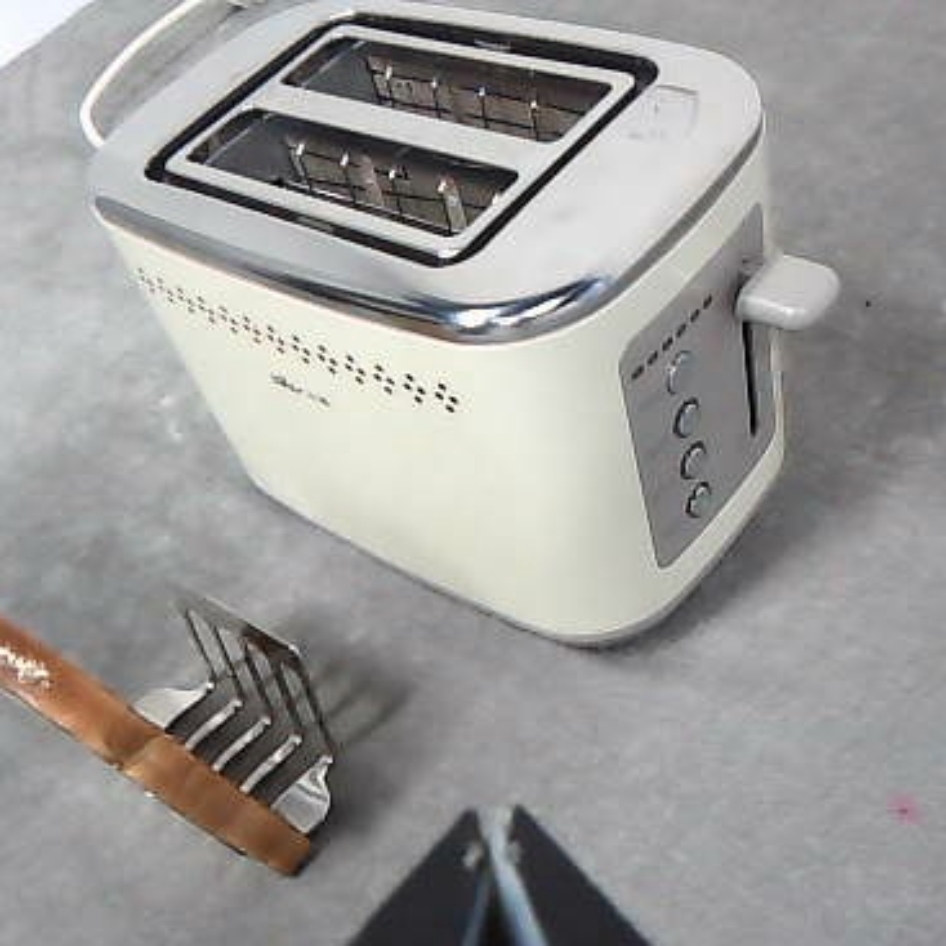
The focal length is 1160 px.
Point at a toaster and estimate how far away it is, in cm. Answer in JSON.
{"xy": [465, 277], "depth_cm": 35.1}
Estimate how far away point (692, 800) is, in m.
0.431
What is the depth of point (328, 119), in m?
0.428
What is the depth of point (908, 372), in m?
0.534
